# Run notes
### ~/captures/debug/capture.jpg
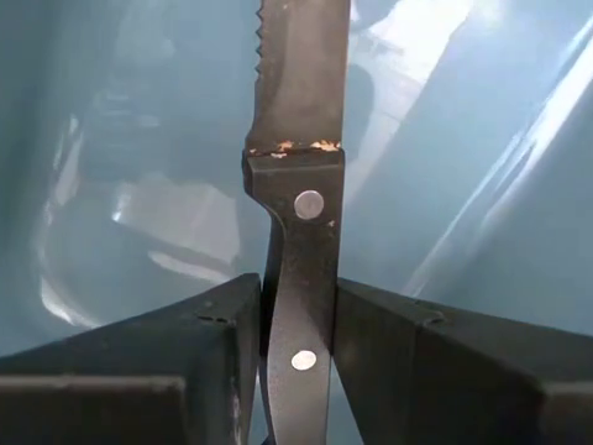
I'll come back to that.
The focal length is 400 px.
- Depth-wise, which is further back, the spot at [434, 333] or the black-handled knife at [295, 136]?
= black-handled knife at [295, 136]
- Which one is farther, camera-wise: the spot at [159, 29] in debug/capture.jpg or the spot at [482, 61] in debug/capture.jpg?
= spot at [482, 61] in debug/capture.jpg
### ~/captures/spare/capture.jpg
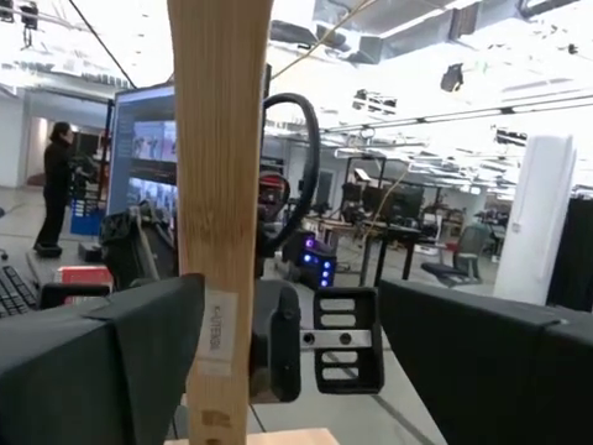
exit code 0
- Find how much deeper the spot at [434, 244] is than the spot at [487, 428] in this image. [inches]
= 208.5
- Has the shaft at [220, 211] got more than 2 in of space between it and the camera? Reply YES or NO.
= YES
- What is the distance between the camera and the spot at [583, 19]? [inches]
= 159.4
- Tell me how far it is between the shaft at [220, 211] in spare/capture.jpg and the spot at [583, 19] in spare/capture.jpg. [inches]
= 203.4
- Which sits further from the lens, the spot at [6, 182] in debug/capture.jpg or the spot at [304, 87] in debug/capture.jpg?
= spot at [6, 182] in debug/capture.jpg
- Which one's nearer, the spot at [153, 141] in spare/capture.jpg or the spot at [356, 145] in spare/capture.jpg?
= spot at [153, 141] in spare/capture.jpg
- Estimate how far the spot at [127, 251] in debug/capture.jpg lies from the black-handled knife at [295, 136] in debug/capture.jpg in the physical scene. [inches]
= 3.4
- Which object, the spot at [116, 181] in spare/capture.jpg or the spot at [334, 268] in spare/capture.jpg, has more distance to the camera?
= spot at [334, 268] in spare/capture.jpg
